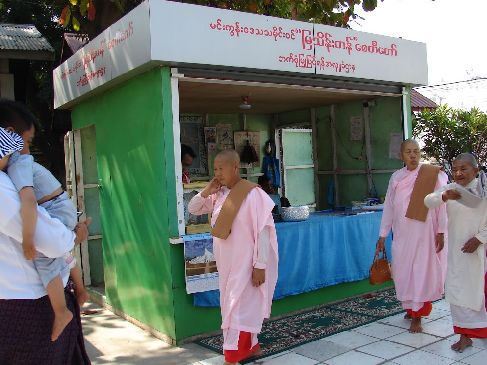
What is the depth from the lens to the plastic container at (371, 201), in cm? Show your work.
Edges: (363, 200), (379, 198)
True size across the view: about 24.5 cm
Apparent size = sqrt((379 - 363)^2 + (200 - 198)^2) = 16 px
Focal length: about 470 px
Distance = focal length * true size / apparent size = 470 * 24.5 / 16 = 719.7 cm
